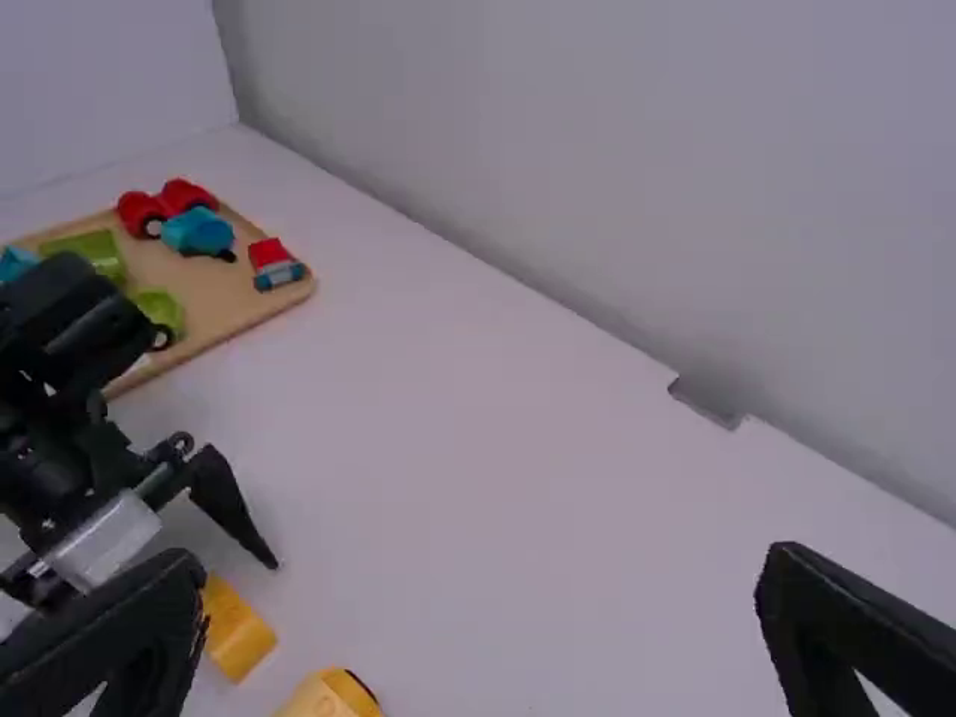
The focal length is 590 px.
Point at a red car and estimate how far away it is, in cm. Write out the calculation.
Location: (141, 209)
Opposite edges: (124, 223), (201, 187)
Apparent span = √((201 − 124)² + (223 − 187)²) = 85 px
Real span ≈ 9.0 cm
Depth = focal length × real span ÷ apparent span = 590 × 9.0 ÷ 85 = 62.5 cm
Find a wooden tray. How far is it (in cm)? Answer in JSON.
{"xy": [214, 290], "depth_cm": 57.2}
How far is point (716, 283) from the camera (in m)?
0.49
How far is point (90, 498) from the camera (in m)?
0.28
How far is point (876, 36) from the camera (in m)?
0.34
